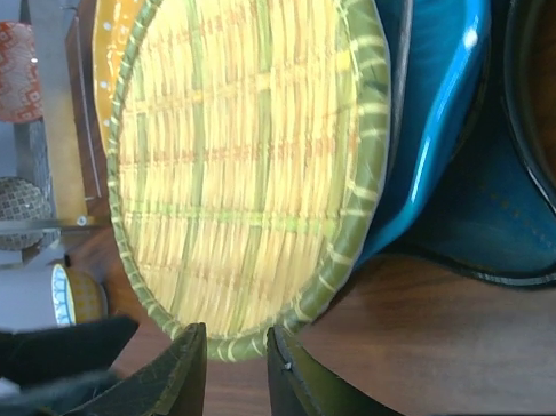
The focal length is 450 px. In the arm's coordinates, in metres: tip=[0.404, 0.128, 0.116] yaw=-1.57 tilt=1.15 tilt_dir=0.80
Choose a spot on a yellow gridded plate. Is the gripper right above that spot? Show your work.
Yellow gridded plate: pixel (244, 103)
Where the gripper would land: (426, 293)
Offset right in the picture ≈ -0.038 m
Offset up in the picture ≈ 0.080 m
Picture right, in the arm's axes = (cos(yaw), sin(yaw)) = (cos(-1.57), sin(-1.57)) = (0.001, -1.000)
Picture up, in the arm's axes = (-sin(yaw), cos(yaw)) = (1.000, 0.001)
Move = offset right × picture right + offset up × picture up = -0.038 × (0.001, -1.000) + 0.080 × (1.000, 0.001) = (0.080, 0.038) m
Goal = tip + move = (0.404, 0.128) + (0.080, 0.038) = (0.484, 0.166) m
Length of the move = √(0.080² + 0.038²) = 0.089 m
Lined up (within 0.02 m)? 0.089 ≥ 0.02, so no
